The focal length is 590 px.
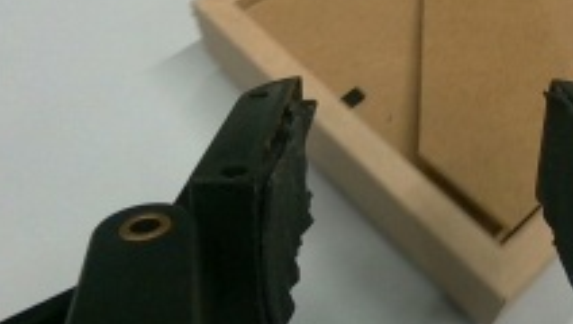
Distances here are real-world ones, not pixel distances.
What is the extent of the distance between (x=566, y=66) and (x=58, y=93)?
0.522ft

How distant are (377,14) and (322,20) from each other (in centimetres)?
1.6

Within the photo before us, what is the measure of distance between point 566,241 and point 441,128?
0.059 meters

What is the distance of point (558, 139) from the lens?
0.291 feet

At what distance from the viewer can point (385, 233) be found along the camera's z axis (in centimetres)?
16.4

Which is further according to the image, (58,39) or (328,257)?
(58,39)

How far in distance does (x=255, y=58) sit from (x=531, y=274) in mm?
89

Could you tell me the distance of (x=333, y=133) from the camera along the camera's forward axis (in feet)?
0.483

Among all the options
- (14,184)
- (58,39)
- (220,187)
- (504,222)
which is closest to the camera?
(220,187)

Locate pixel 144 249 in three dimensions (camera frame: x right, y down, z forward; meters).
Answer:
(-0.015, 0.009, 0.068)

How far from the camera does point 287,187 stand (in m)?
0.083

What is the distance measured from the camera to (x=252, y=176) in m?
0.072

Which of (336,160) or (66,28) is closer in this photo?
(336,160)

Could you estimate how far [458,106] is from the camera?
0.145 m

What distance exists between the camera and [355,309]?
15.5 centimetres

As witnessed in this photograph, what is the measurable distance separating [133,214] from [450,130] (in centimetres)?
9.0

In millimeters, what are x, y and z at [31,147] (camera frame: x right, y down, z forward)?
(-77, -5, 192)

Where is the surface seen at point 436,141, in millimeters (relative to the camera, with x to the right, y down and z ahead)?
(37, -5, 139)

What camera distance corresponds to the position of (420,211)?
0.133 metres

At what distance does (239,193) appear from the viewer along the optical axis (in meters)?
0.072

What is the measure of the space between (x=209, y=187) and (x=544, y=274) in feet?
0.377

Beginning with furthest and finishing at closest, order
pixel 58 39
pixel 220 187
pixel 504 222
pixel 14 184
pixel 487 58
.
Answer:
1. pixel 58 39
2. pixel 14 184
3. pixel 487 58
4. pixel 504 222
5. pixel 220 187
